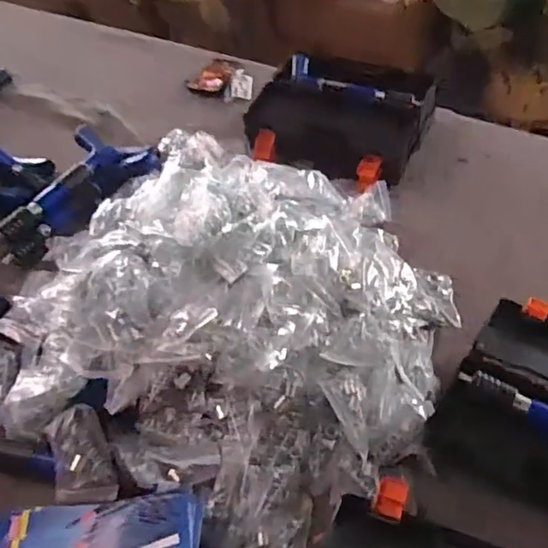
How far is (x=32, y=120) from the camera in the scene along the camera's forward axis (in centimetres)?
157.8

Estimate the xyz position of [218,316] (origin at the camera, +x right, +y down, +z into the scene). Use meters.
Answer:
(-0.067, 0.055, 0.746)

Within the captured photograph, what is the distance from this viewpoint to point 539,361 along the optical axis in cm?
76.1

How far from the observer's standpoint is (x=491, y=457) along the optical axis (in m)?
0.680

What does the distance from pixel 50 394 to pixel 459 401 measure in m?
0.512

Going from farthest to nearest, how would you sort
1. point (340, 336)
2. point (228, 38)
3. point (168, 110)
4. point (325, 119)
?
point (228, 38), point (168, 110), point (325, 119), point (340, 336)

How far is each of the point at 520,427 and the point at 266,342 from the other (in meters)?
0.346

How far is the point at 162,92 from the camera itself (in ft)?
4.816

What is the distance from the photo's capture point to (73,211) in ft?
3.701

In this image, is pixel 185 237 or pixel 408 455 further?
pixel 185 237

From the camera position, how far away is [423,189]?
1.137m

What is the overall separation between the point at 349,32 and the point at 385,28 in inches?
6.44

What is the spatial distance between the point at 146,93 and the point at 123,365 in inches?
36.07

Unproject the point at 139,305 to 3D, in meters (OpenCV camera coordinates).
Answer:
(-0.174, 0.043, 0.796)

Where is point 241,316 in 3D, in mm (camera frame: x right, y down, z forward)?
(-38, 56, 757)

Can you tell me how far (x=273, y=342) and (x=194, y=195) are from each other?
0.840 ft

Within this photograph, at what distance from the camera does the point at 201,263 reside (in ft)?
2.760

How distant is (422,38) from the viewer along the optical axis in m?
2.553

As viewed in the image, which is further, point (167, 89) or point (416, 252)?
point (167, 89)

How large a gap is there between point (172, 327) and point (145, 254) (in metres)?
0.203

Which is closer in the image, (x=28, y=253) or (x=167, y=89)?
(x=28, y=253)

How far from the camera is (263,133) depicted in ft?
3.947

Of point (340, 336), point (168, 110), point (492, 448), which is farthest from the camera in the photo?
point (168, 110)
